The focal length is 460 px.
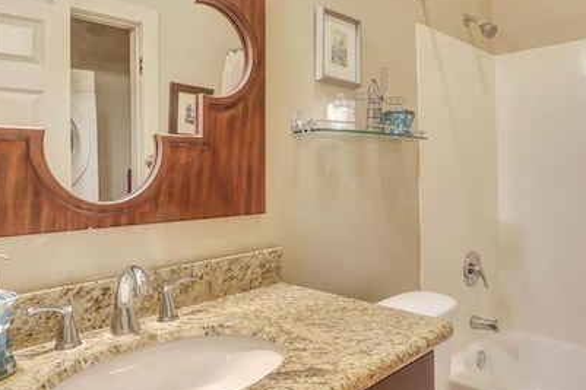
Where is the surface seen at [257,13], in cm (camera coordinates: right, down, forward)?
(-9, -47, 122)

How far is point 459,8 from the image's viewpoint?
2000mm

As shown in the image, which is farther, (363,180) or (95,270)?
(363,180)

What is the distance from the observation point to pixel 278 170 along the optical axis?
4.20 feet

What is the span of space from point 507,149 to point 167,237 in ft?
6.01

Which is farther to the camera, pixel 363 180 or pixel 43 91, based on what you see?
pixel 363 180

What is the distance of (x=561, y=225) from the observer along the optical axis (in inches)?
80.4

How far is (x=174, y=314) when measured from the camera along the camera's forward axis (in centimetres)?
96

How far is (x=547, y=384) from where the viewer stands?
6.53 ft

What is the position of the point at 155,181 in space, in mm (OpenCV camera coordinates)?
(-292, -27, 1029)

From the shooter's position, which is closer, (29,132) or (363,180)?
(29,132)

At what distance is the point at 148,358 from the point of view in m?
0.86

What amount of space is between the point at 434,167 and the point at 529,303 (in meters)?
0.94

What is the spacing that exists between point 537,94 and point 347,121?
129cm

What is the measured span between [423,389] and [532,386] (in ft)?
5.32

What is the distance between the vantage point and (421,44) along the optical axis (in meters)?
1.77

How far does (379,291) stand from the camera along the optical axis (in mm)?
1566

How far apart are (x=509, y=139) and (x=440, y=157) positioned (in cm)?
61

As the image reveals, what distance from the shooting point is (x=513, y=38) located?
2191mm

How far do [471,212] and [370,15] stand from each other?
102 cm

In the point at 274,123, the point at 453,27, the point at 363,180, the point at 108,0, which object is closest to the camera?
the point at 108,0

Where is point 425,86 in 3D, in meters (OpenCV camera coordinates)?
(0.54, -0.43, 1.79)

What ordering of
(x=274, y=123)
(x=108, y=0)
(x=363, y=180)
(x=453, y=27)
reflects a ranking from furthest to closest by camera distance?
(x=453, y=27) → (x=363, y=180) → (x=274, y=123) → (x=108, y=0)
